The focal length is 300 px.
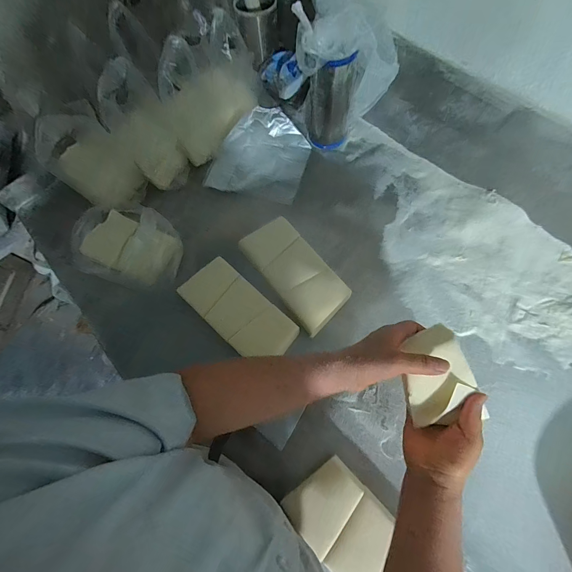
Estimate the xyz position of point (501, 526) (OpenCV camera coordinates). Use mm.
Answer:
(313, 350, 436)

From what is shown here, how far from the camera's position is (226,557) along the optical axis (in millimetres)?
209

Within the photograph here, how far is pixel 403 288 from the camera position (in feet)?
1.906

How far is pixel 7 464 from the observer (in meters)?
0.152

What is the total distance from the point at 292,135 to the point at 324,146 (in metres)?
0.080

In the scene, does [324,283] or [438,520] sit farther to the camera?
[324,283]

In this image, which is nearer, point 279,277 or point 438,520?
point 438,520

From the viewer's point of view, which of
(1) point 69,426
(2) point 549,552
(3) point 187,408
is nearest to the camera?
(1) point 69,426

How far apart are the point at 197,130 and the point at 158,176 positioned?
5.35 inches

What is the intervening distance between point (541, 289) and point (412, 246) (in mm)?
240

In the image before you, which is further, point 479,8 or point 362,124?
point 362,124

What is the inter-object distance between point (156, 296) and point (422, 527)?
0.554 meters

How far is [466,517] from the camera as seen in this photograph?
0.447 meters

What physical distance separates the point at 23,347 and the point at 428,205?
159.6 cm

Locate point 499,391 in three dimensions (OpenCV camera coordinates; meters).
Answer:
(0.362, 0.180, 0.509)

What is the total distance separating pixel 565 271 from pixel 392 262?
0.308 metres

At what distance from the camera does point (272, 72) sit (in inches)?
29.64

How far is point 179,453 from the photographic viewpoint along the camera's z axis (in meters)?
0.267

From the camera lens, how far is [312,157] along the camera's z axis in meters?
0.699

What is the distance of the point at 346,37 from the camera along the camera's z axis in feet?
1.730

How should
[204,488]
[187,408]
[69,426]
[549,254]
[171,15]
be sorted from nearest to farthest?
1. [69,426]
2. [204,488]
3. [187,408]
4. [549,254]
5. [171,15]

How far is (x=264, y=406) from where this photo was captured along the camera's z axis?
0.353 meters

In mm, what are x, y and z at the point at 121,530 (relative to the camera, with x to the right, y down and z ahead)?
(-93, 139, 170)
